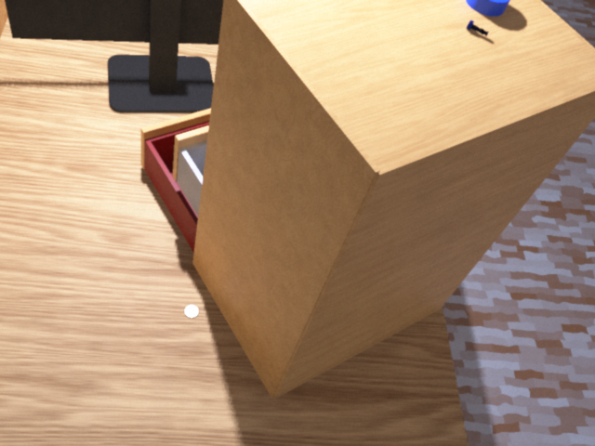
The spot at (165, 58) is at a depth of 1255 millimeters.
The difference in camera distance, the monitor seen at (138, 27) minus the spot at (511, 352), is -818 millimeters.
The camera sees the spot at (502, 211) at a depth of 864 millimeters.
